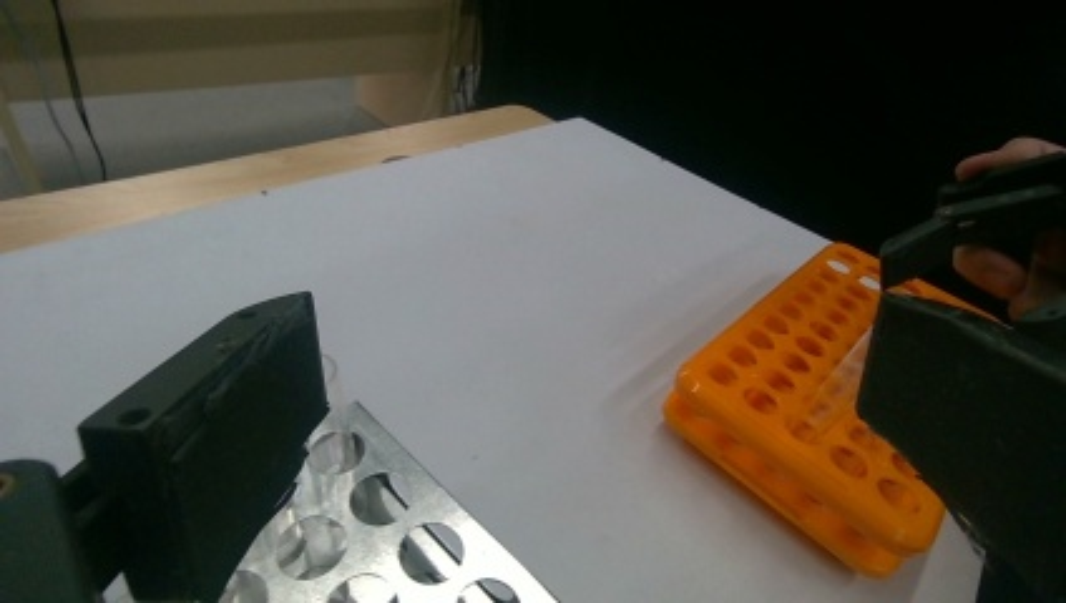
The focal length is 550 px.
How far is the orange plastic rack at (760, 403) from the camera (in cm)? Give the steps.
Physical size ≈ 13.8 cm
Opposite edges: (748, 313), (934, 537)
Size in pixels = √((934 - 748)² + (537 - 313)²) = 291 px
Distance = focal length × physical size / size in pixels = 550 × 13.8 / 291 = 26.1 cm
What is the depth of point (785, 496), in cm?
25.7
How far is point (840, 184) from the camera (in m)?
1.05
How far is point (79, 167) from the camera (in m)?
1.32
